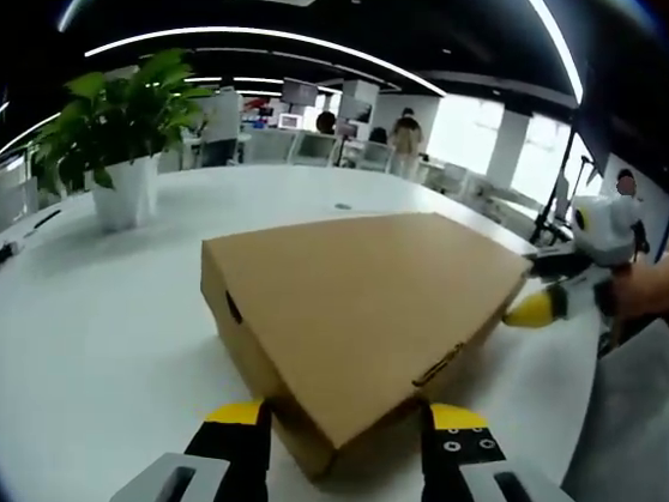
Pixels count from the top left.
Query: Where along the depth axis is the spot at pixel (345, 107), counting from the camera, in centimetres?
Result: 359.4
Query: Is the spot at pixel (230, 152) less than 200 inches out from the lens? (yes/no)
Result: Yes.
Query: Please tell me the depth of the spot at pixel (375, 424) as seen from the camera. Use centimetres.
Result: 7.1
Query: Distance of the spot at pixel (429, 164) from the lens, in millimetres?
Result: 4523
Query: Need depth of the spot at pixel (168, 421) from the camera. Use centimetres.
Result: 12.2
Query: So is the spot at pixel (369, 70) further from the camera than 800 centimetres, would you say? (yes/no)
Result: No.
